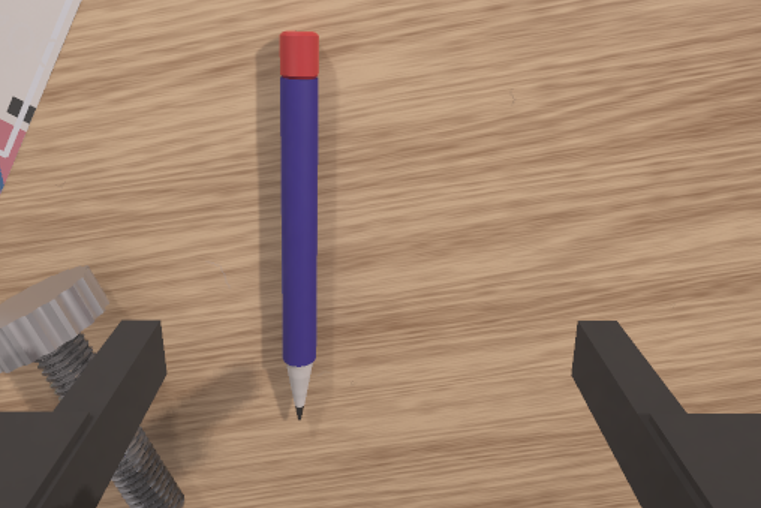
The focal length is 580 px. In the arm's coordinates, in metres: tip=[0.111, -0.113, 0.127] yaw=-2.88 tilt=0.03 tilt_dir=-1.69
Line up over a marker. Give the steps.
Marker: at (298, 206)
Where the gripper would land: (365, 207)
Gap right in the picture ≈ -0.022 m
Gap up in the picture ≈ 0.005 m
Picture right, in the arm's axes = (cos(yaw), sin(yaw)) = (cos(-2.88), sin(-2.88)) = (-0.966, -0.259)
Picture up, in the arm's axes = (-sin(yaw), cos(yaw)) = (0.259, -0.966)
Move = gap right × picture right + gap up × picture up = -0.022 × (-0.966, -0.259) + 0.005 × (0.259, -0.966) = (0.023, 0.001) m
Target = tip + move = (0.111, -0.113) + (0.023, 0.001) = (0.134, -0.112) m
Length of the move = √(0.023² + 0.001²) = 0.023 m
Lined up already (within 0.02 m)? 0.023 ≥ 0.02, so no
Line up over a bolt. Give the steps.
Bolt: at (41, 333)
Where the gripper would land: (365, 207)
Gap right in the picture ≈ -0.094 m
Gap up in the picture ≈ -0.025 m
Picture right, in the arm's axes = (cos(yaw), sin(yaw)) = (cos(-2.88), sin(-2.88)) = (-0.966, -0.259)
Picture up, in the arm's axes = (-sin(yaw), cos(yaw)) = (0.259, -0.966)
Move = gap right × picture right + gap up × picture up = -0.094 × (-0.966, -0.259) + (-0.025) × (0.259, -0.966) = (0.084, 0.048) m
Target = tip + move = (0.111, -0.113) + (0.084, 0.048) = (0.195, -0.065) m
Length of the move = √(0.084² + 0.048²) = 0.097 m
Lined up already (within 0.02 m)? 0.097 ≥ 0.02, so no
